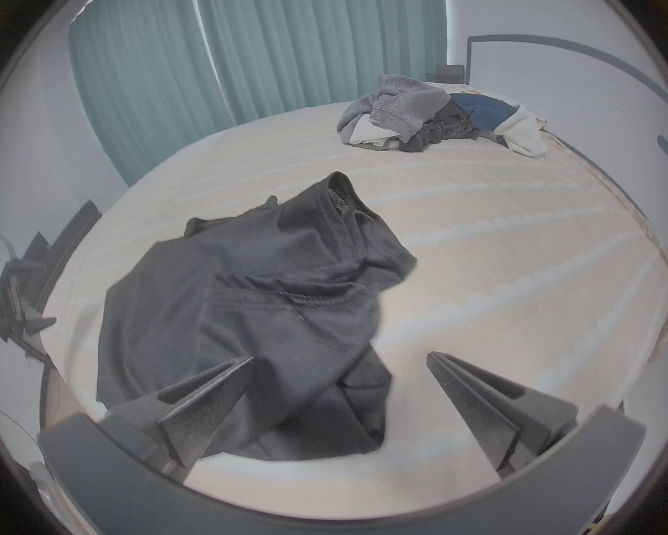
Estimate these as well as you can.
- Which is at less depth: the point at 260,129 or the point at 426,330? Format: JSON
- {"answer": "point at 426,330"}
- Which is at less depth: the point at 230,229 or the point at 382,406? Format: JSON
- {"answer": "point at 382,406"}
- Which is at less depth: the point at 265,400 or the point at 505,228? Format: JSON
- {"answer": "point at 265,400"}
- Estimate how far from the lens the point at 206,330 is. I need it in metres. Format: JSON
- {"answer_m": 0.104}
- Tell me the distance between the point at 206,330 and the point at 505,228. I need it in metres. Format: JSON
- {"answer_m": 0.288}
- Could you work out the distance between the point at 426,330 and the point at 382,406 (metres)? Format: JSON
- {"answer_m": 0.058}
